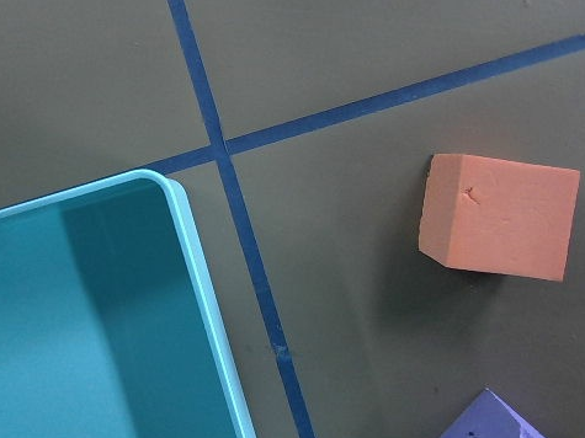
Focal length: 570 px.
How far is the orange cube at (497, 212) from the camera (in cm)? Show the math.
True size ~ 6.0 cm
Edge pixels: (489, 272), (505, 160)
Size in the image = sqrt((505 - 489)**2 + (272 - 160)**2) = 113 px
Depth = focal length * true size / size in the image = 570 * 6.0 / 113 = 30.3 cm
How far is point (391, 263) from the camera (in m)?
0.36
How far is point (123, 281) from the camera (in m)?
0.37
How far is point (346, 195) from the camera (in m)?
0.36
